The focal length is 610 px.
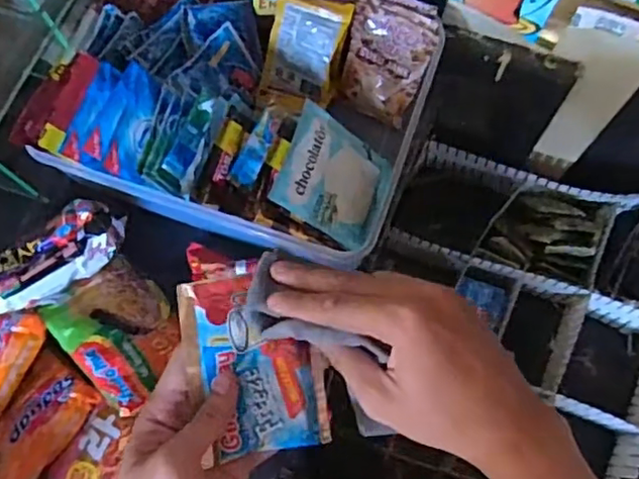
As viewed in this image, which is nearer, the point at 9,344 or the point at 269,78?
the point at 9,344

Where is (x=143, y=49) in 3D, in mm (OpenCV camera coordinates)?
(-166, -180, 569)

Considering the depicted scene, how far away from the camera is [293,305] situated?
0.36 meters

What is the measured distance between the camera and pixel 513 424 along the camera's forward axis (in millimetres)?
328

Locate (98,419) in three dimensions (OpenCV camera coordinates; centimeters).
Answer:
(-18.0, 14.6, 50.0)

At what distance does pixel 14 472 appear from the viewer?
1.568 ft

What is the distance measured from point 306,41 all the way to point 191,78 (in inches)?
4.51

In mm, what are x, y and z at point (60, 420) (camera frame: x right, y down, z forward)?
(-206, 144, 488)

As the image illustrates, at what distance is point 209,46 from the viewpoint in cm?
57.0

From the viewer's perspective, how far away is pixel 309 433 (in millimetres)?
403

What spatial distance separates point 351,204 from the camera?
1.722ft

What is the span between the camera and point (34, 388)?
0.50 metres

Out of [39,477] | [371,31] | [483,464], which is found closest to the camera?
[483,464]

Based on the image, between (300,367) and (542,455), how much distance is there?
150 mm

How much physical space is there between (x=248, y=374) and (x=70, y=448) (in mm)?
201

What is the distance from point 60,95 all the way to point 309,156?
8.78 inches

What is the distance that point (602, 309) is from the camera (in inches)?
27.21

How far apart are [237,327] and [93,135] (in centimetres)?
23.0

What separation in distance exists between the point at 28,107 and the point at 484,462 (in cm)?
44.6

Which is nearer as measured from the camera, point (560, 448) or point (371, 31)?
point (560, 448)

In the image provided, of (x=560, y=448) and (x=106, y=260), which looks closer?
(x=560, y=448)

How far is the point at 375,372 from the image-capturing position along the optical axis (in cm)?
35.4

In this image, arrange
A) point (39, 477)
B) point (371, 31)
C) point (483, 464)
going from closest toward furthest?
point (483, 464) < point (39, 477) < point (371, 31)
